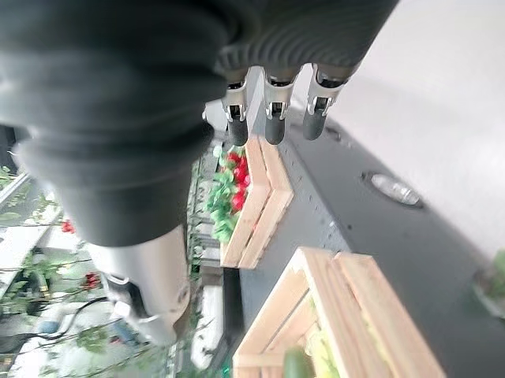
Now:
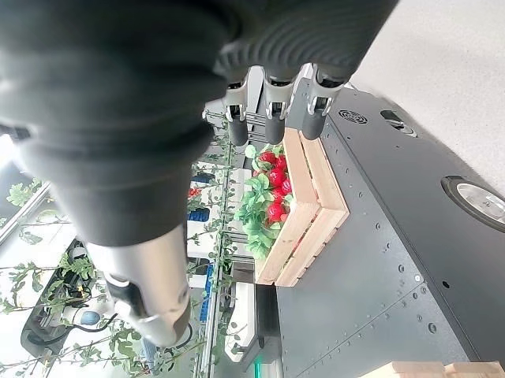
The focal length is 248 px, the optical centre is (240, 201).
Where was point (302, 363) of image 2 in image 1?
hidden
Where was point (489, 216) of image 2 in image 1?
[394, 198]
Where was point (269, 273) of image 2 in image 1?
[233, 253]
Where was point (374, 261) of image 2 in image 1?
[308, 223]
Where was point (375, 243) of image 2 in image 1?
[309, 210]
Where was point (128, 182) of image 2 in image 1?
on the gripper
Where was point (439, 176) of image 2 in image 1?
[361, 170]
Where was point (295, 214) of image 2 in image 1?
[252, 195]
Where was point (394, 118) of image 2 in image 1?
[334, 133]
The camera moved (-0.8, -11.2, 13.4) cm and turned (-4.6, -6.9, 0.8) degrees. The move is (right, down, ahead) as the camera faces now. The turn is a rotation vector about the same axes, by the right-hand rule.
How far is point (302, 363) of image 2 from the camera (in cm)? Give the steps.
Match in image 1: hidden, so can't triangulate
Estimated depth ≈ 74.2 cm
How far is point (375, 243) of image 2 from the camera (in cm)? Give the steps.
Match in image 1: (309, 210)
Lens distortion: small
Without the rotation = (309, 210) rotated by (4.6, 6.9, -0.8) degrees = (343, 189)
Disparity in y = 189 − 243 = -54 px
Pixels from centre = 189 − 201 = -12 px
Depth = (focal length × move down − pixels from centre × move ahead) / disparity = (248 × (-11.2) − (-12) × 13.4) / (-54) = (-2777.6 − (-160.8)) / (-54) = -2616.8 / (-54) = 48.5 cm
